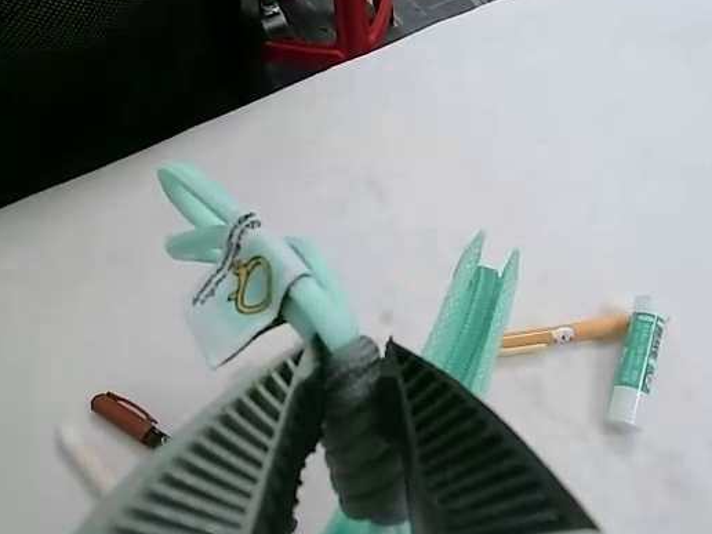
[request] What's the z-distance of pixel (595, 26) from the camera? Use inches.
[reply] 21.3 in
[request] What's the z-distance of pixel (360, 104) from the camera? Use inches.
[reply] 20.5 in
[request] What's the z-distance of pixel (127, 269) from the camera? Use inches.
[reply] 18.3 in
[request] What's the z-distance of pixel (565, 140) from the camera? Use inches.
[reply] 19.2 in
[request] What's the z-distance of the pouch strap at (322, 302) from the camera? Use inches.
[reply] 5.3 in
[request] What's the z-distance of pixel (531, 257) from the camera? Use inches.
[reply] 17.4 in
